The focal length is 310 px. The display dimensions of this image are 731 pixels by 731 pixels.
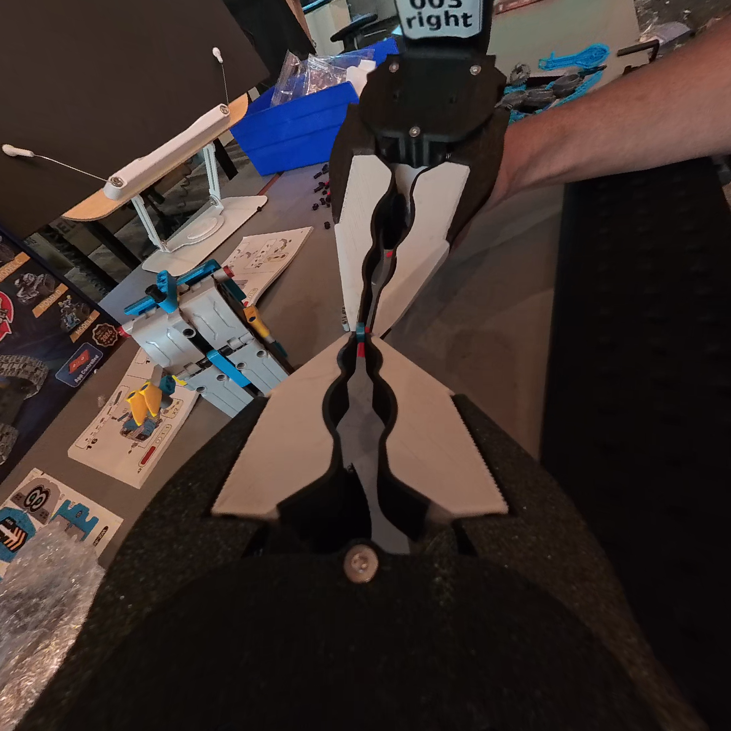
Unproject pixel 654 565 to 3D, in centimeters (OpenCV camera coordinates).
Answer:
(11.5, 8.0, 12.2)

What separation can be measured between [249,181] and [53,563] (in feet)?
2.32

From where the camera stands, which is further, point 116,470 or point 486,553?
point 116,470

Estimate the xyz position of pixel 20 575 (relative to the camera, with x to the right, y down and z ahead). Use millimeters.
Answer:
(-224, 137, 199)

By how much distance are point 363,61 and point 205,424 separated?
2.052 feet

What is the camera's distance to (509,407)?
7.84 inches

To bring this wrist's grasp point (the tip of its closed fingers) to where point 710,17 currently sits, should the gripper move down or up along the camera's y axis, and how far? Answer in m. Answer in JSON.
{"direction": "up", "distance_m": 0.784}

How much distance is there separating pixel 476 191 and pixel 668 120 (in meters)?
0.19

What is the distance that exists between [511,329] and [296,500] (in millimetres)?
218

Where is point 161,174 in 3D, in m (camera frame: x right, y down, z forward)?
(-0.272, -0.255, 0.410)

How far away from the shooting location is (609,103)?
0.726 ft

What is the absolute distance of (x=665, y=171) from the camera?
0.25 m

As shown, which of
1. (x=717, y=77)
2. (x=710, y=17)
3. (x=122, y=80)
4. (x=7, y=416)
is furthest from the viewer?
(x=710, y=17)

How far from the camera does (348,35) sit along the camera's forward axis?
1438 millimetres

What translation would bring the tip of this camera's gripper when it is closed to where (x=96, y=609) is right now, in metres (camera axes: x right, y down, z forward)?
(-0.043, 0.054, -0.103)

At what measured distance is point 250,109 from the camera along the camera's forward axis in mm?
624

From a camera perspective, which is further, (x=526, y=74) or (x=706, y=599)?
(x=526, y=74)

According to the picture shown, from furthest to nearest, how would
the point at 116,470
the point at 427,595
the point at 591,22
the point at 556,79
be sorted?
1. the point at 591,22
2. the point at 556,79
3. the point at 116,470
4. the point at 427,595

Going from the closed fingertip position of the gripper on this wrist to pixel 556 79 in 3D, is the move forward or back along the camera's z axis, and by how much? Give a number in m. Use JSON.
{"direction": "forward", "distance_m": 0.296}

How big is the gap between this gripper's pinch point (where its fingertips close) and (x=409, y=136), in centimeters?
10.9

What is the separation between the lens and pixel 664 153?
233 mm

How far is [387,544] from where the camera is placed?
6.89 inches

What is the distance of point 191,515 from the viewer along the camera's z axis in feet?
0.20

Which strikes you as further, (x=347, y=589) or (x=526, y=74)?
(x=526, y=74)

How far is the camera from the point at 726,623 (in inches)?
4.26

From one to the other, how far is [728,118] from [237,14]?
1.79m

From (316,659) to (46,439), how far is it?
45.7 centimetres
